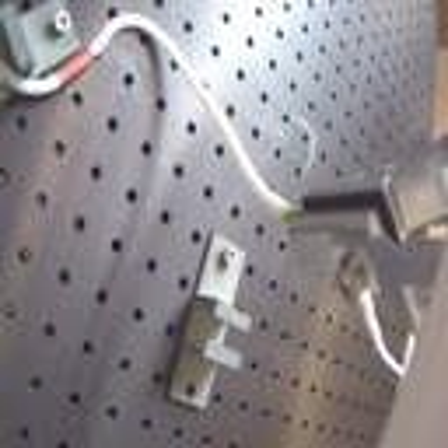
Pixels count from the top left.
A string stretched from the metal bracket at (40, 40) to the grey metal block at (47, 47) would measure 0.5 centimetres.
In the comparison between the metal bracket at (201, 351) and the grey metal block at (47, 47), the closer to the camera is the grey metal block.
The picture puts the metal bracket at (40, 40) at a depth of 18.0 centimetres.
